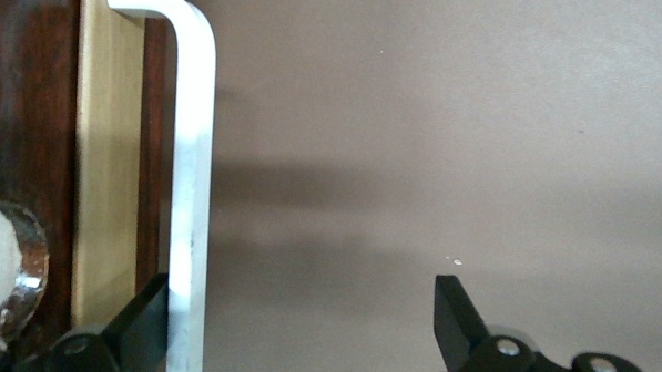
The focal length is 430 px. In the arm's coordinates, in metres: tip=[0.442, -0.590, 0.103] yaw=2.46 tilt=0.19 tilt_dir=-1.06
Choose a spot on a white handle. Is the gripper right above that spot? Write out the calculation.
White handle: at (133, 0)
Spot straight below the gripper: (351, 228)
Gap right in the picture ≈ -0.044 m
Gap up in the picture ≈ 0.106 m
Picture right, in the arm's axes = (cos(yaw), sin(yaw)) = (cos(2.46), sin(2.46)) = (-0.777, 0.630)
Picture up, in the arm's axes = (-sin(yaw), cos(yaw)) = (-0.630, -0.777)
Move = gap right · picture right + gap up · picture up = -0.044 · (-0.777, 0.630) + 0.106 · (-0.630, -0.777) = (-0.033, -0.110) m
New position = tip + move = (0.442, -0.590) + (-0.033, -0.110) = (0.409, -0.700) m
Length of the move = √((-0.033)² + (-0.110)²) = 0.115 m
Lined up (within 0.02 m)? 0.115 ≥ 0.02, so no
